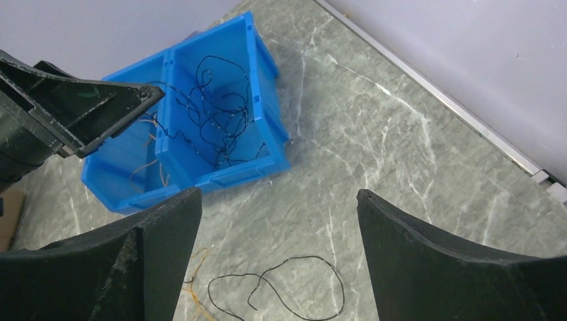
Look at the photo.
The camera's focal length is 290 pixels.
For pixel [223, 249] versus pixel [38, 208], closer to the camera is pixel [223, 249].
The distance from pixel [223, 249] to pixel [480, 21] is 17 in.
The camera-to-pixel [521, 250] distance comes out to 12 in.
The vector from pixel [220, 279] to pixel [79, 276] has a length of 15 in.
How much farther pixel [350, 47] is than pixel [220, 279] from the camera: 3 in.
